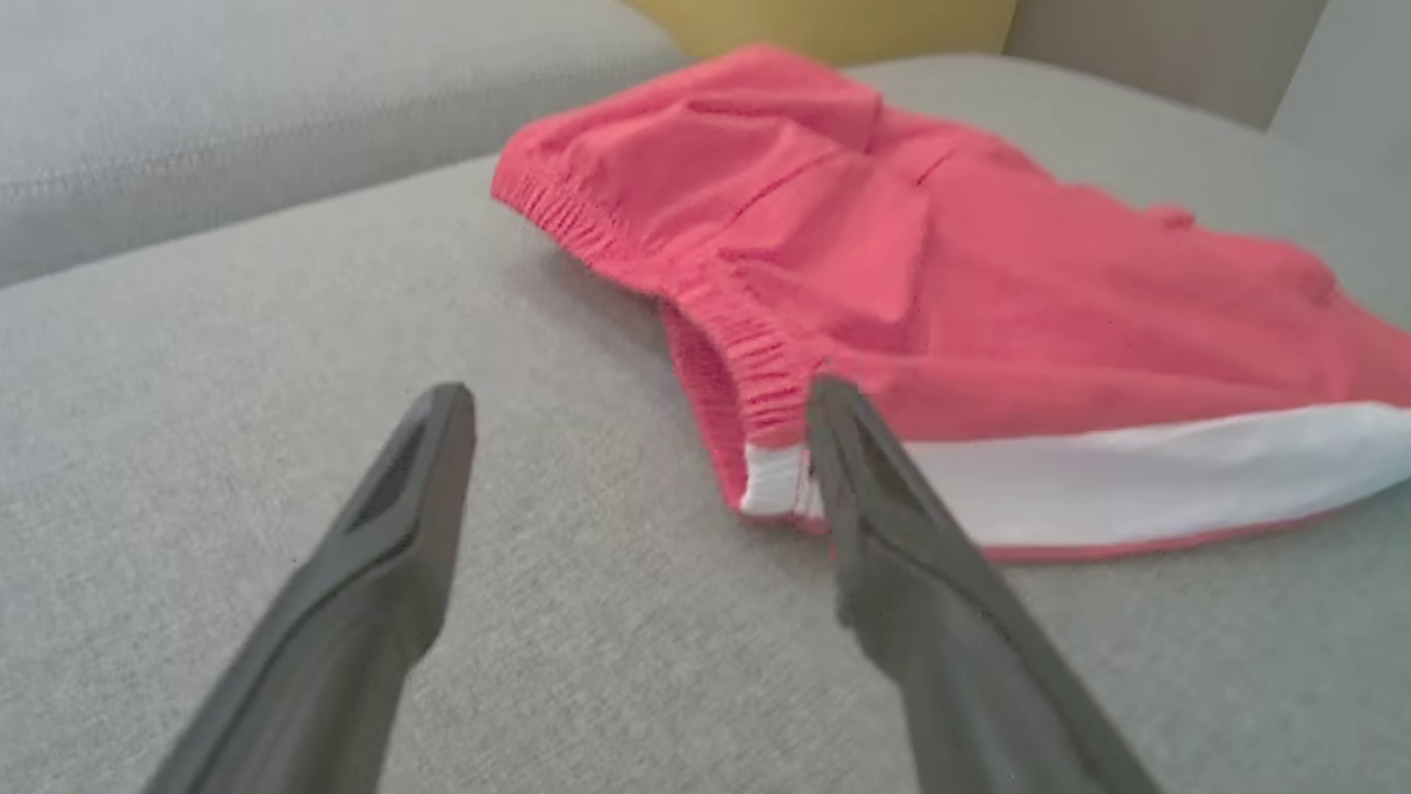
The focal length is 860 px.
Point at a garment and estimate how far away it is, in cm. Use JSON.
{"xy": [1145, 394], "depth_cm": 20.9}
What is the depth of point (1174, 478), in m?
0.210
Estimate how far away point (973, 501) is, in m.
0.205
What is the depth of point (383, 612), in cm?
7.4
